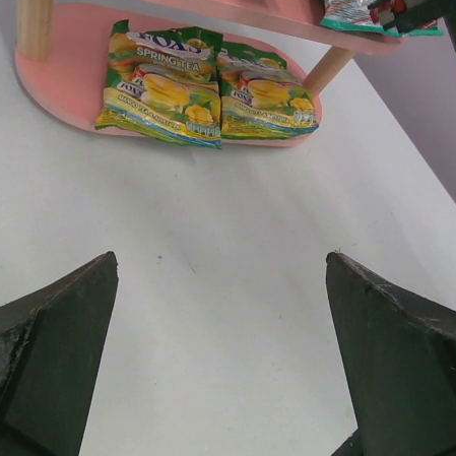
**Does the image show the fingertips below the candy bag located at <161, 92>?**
Yes.

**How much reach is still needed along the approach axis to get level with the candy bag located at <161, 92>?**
It's 0.279 metres.

